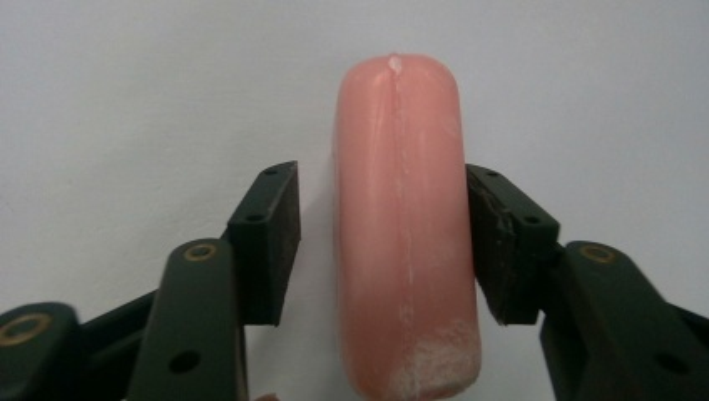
Q1. Which lies at the greater depth: pixel (72, 231) or the pink sausage at (402, 233)?
A1. pixel (72, 231)

Q2. So how far away from us is pixel (117, 76) in this picture (centimetres)? Roughly is fine. Digits only.
A2. 13

Q3. pixel (657, 229) further than 6 cm from cam
A3. Yes.

Q4. Which would the camera see as farther away: pixel (412, 284) or pixel (94, 44)?
A4. pixel (94, 44)

